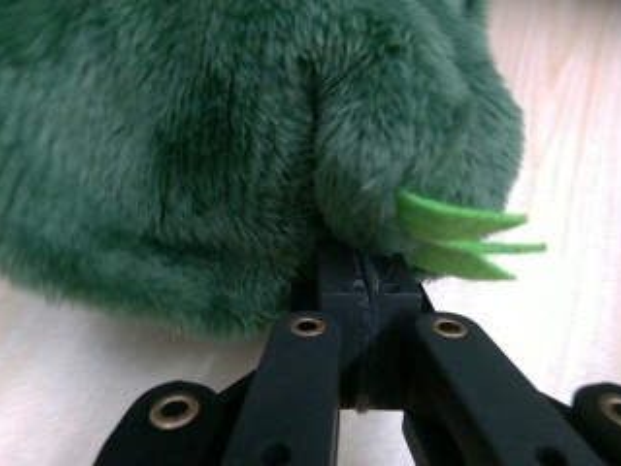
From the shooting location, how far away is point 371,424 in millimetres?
98

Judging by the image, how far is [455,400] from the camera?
0.056 m

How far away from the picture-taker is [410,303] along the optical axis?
0.251ft

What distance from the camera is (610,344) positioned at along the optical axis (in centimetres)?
12.3

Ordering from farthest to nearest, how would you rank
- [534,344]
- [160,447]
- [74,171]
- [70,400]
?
[534,344] → [70,400] → [74,171] → [160,447]

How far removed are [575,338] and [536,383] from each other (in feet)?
0.066

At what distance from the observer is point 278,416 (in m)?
0.052

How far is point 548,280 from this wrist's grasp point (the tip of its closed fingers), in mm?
66

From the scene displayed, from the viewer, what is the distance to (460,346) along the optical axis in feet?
0.216

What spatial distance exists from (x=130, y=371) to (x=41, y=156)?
0.057 metres

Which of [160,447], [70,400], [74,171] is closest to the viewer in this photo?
[160,447]

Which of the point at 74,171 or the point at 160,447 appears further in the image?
the point at 74,171

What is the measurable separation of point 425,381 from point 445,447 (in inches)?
0.40

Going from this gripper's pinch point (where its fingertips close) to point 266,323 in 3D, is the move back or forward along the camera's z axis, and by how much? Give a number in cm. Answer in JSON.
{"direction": "back", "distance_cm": 2.7}

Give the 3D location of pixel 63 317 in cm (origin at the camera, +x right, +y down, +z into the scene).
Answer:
(-6.3, 2.1, 10.7)

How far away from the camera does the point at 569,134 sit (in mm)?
160

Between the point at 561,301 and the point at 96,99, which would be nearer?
the point at 96,99

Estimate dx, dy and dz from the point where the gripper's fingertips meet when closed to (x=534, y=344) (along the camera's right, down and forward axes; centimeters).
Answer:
(5.4, 2.5, 0.6)

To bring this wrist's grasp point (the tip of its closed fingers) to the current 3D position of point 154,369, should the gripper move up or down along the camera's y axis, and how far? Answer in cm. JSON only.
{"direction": "down", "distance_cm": 2.6}

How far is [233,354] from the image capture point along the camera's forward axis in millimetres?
95

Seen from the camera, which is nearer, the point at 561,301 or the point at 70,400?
the point at 70,400

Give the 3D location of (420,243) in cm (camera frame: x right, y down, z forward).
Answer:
(2.2, 0.2, 8.4)

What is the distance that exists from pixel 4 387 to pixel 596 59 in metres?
0.244

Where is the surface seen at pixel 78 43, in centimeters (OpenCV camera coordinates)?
(-4.2, -3.4, 7.6)

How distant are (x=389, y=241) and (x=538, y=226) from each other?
0.083 metres

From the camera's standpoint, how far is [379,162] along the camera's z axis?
0.072 metres

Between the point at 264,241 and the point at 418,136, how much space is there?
0.034m
